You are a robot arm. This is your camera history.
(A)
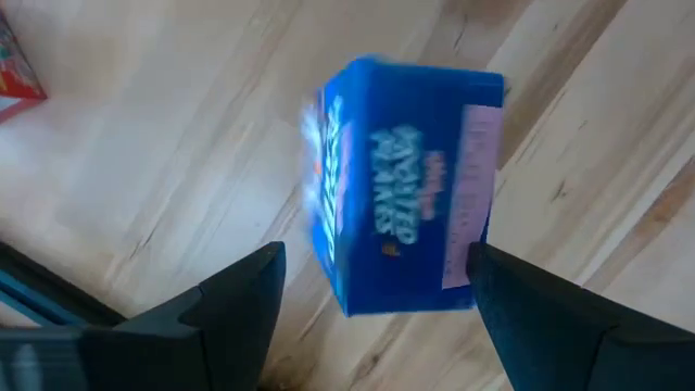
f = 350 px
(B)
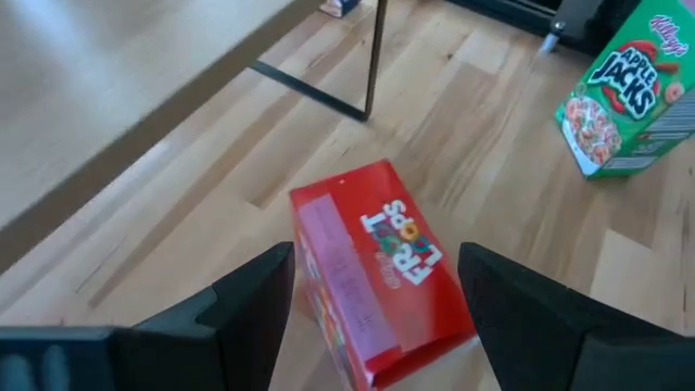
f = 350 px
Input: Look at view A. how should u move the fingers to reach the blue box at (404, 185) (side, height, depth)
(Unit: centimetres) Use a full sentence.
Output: The TCP reaches the blue box at (404, 185) after a tool-frame translation of 0 centimeters right, 3 centimeters up and 1 centimeter back.
